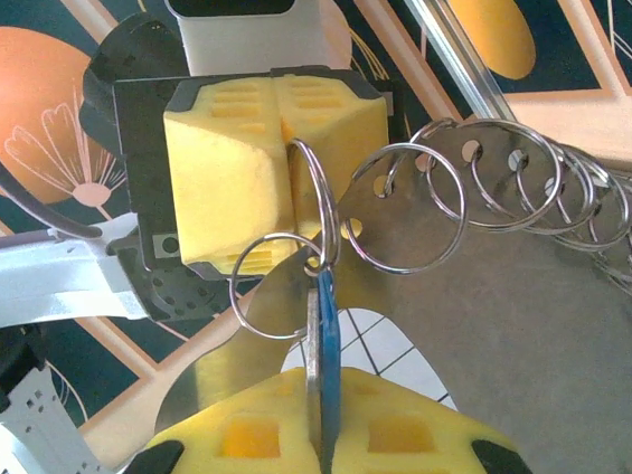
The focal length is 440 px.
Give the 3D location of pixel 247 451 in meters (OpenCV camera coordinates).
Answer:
(-0.011, 0.035, 0.072)

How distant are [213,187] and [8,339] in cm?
38.1

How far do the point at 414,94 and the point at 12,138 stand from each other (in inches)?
25.24

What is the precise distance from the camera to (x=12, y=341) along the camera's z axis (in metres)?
0.37

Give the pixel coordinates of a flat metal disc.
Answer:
[540, 328]

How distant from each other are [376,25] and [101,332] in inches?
27.58

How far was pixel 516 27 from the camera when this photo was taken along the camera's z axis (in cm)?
57.7

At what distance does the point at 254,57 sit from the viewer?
0.15 metres

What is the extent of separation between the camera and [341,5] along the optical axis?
686 mm

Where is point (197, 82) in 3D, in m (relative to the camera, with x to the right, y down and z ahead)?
(-0.033, -0.044, 0.124)

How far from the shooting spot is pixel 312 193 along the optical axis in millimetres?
81

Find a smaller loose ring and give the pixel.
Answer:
(275,283)

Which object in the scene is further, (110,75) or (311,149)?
(110,75)

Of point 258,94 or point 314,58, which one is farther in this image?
point 314,58

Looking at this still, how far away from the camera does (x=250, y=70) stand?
0.495 feet

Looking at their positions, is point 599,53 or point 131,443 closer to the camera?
point 599,53

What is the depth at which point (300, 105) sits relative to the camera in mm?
103

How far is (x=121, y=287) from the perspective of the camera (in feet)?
0.88
